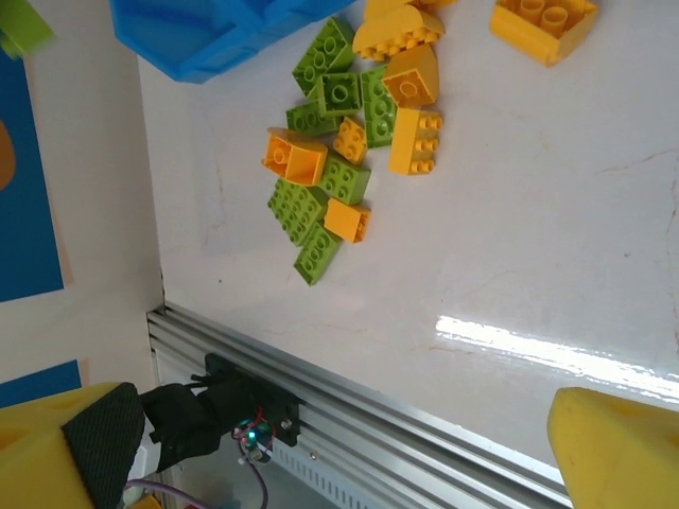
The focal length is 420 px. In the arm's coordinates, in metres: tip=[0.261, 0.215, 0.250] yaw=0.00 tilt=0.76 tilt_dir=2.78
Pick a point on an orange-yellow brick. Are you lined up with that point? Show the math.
Orange-yellow brick: at (347, 222)
Spot straight below the gripper: (586, 247)
Gap right in the image: about -0.190 m
Gap up in the image: about -0.001 m
Image right, in the arm's axes = (cos(yaw), sin(yaw)) = (cos(0.00), sin(0.00)) = (1.000, 0.000)
Image up, in the arm's axes = (-sin(yaw), cos(yaw)) = (0.000, 1.000)
Move = gap right * image right + gap up * image up = -0.190 * (1.000, 0.000) + (-0.001) * (0.000, 1.000) = (-0.190, -0.001) m
Goal = tip + move = (0.261, 0.215) + (-0.190, -0.001) = (0.071, 0.214) m
Length of the move = sqrt((-0.190)^2 + (-0.001)^2) = 0.190 m
Lined up (within 0.02 m)? 0.190 >= 0.02, so no
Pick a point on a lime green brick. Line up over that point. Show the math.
Lime green brick: at (321, 244)
Spot straight below the gripper: (586, 247)
Gap right in the image: about -0.231 m
Gap up in the image: about -0.028 m
Image right, in the arm's axes = (cos(yaw), sin(yaw)) = (cos(0.00), sin(0.00)) = (1.000, 0.000)
Image up, in the arm's axes = (-sin(yaw), cos(yaw)) = (0.000, 1.000)
Move = gap right * image right + gap up * image up = -0.231 * (1.000, 0.000) + (-0.028) * (0.000, 1.000) = (-0.231, -0.028) m
Goal = tip + move = (0.261, 0.215) + (-0.231, -0.028) = (0.030, 0.187) m
Length of the move = sqrt((-0.231)^2 + (-0.028)^2) = 0.233 m
Already lined up (within 0.02 m)? 0.233 >= 0.02, so no
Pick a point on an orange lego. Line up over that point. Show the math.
Orange lego: at (416, 132)
Spot straight below the gripper: (586, 247)
Gap right in the image: about -0.111 m
Gap up in the image: about 0.075 m
Image right, in the arm's axes = (cos(yaw), sin(yaw)) = (cos(0.00), sin(0.00)) = (1.000, 0.000)
Image up, in the arm's axes = (-sin(yaw), cos(yaw)) = (0.000, 1.000)
Move = gap right * image right + gap up * image up = -0.111 * (1.000, 0.000) + 0.075 * (0.000, 1.000) = (-0.111, 0.075) m
Goal = tip + move = (0.261, 0.215) + (-0.111, 0.075) = (0.150, 0.290) m
Length of the move = sqrt((-0.111)^2 + 0.075^2) = 0.134 m
Already lined up (within 0.02 m)? 0.134 >= 0.02, so no
